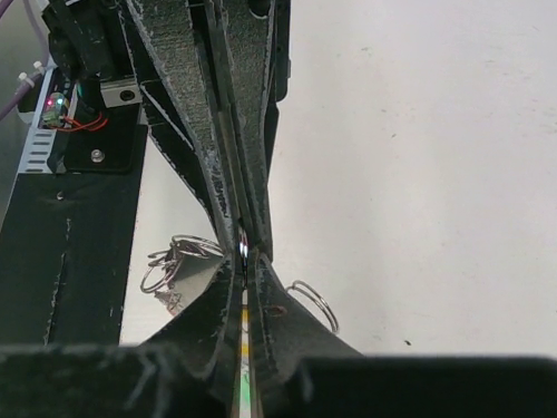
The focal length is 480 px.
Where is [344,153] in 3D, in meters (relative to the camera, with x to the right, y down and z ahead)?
(0.071, -0.060, 0.526)

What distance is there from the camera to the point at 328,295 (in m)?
0.446

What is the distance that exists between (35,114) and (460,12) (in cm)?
55.6

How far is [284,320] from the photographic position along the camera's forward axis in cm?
9.2

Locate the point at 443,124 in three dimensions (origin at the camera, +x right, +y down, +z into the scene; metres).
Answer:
(0.188, -0.097, 0.560)

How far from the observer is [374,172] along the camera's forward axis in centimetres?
51.9

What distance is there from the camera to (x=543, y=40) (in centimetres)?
64.7

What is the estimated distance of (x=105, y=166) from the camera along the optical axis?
19.00 inches

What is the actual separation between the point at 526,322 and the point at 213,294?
17.03 inches

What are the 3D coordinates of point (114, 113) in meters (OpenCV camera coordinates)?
(-0.180, -0.105, 0.515)

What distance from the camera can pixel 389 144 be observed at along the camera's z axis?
53.8cm

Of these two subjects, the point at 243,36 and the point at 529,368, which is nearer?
the point at 529,368

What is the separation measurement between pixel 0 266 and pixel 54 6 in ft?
0.773

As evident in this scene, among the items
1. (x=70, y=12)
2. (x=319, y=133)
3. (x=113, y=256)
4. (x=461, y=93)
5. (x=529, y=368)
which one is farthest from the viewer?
(x=461, y=93)

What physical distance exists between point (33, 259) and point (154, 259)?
11.1 cm

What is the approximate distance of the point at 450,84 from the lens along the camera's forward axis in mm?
592

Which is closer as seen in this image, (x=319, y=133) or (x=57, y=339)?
(x=57, y=339)

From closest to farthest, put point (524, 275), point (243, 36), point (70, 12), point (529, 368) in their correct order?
point (529, 368)
point (243, 36)
point (70, 12)
point (524, 275)

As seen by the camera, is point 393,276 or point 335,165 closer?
point 393,276

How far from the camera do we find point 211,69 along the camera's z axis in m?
0.145

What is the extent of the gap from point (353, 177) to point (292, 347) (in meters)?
0.444

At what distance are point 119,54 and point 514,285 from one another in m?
0.424

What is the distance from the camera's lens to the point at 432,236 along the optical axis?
488mm
